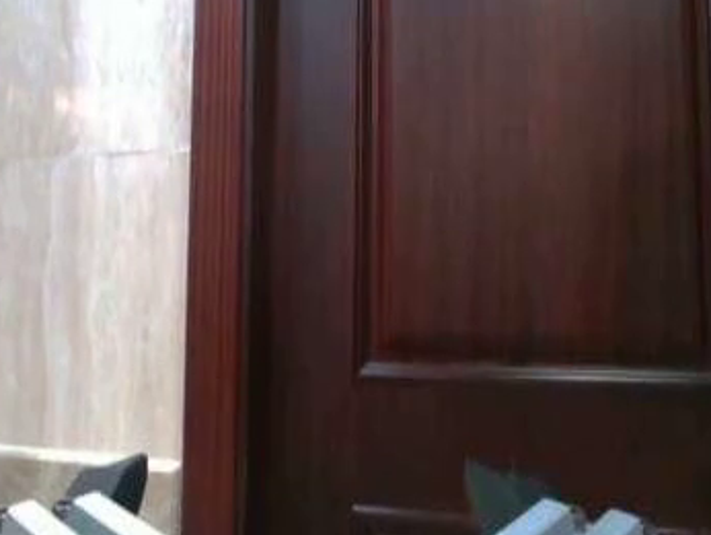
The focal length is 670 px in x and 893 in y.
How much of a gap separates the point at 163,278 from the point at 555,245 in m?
0.501

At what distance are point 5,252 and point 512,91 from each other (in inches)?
27.59

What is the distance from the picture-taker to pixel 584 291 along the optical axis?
0.879m

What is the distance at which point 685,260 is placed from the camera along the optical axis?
870mm

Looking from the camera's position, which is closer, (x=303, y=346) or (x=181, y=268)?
(x=181, y=268)

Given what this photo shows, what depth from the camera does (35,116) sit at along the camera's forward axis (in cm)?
87.7

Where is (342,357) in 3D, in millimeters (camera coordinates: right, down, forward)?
(-21, 89, 897)

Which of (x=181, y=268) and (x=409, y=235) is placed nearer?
(x=181, y=268)

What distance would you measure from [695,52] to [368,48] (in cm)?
40.8

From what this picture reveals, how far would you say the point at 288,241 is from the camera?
91.5cm

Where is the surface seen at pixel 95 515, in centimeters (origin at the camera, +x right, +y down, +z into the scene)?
(-6.1, 4.3, 15.0)

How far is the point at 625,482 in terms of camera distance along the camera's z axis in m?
0.854

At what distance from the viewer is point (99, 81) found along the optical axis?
874 mm

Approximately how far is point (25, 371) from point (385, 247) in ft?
1.618

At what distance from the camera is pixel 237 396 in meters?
0.787

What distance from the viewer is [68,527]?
0.151 meters

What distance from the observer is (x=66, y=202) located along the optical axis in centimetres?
86.1

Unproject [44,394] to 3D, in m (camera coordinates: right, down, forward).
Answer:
(-0.408, 0.124, 0.833)

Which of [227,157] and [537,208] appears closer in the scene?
[227,157]

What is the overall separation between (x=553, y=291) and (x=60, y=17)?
0.718 metres

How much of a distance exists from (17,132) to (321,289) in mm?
453
